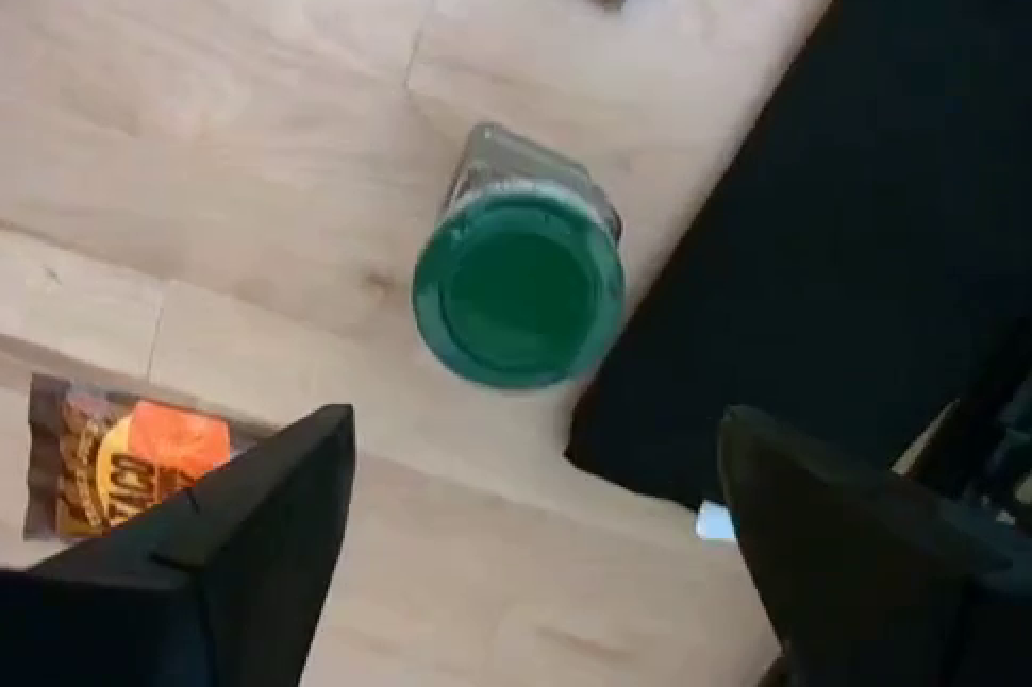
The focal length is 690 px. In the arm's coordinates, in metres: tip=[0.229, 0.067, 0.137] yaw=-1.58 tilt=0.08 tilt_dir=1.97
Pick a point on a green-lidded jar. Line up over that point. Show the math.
Green-lidded jar: at (518, 286)
Going straight down, the gripper lands at: (536, 329)
Error right in the image: about -0.004 m
Error up in the image: about 0.010 m
Image right, in the arm's axes = (cos(yaw), sin(yaw)) = (cos(-1.58), sin(-1.58)) = (-0.009, -1.000)
Image up, in the arm's axes = (-sin(yaw), cos(yaw)) = (1.000, -0.009)
Move = error right * image right + error up * image up = -0.004 * (-0.009, -1.000) + 0.010 * (1.000, -0.009) = (0.010, 0.004) m
Target = tip + move = (0.229, 0.067) + (0.010, 0.004) = (0.239, 0.071) m
Length of the move = sqrt(0.010^2 + 0.004^2) = 0.011 m
Lined up to begin with (within 0.02 m)? 0.011 < 0.02, so yes
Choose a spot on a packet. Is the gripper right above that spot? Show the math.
Packet: at (124, 449)
Going straight down, the gripper lands at: (536, 329)
Error right in the image: about -0.162 m
Error up in the image: about -0.098 m
Image right, in the arm's axes = (cos(yaw), sin(yaw)) = (cos(-1.58), sin(-1.58)) = (-0.009, -1.000)
Image up, in the arm's axes = (-sin(yaw), cos(yaw)) = (1.000, -0.009)
Move = error right * image right + error up * image up = -0.162 * (-0.009, -1.000) + (-0.098) * (1.000, -0.009) = (-0.097, 0.163) m
Target = tip + move = (0.229, 0.067) + (-0.097, 0.163) = (0.132, 0.230) m
Length of the move = sqrt((-0.097)^2 + 0.163^2) = 0.190 m
Lined up (within 0.02 m)? 0.190 >= 0.02, so no
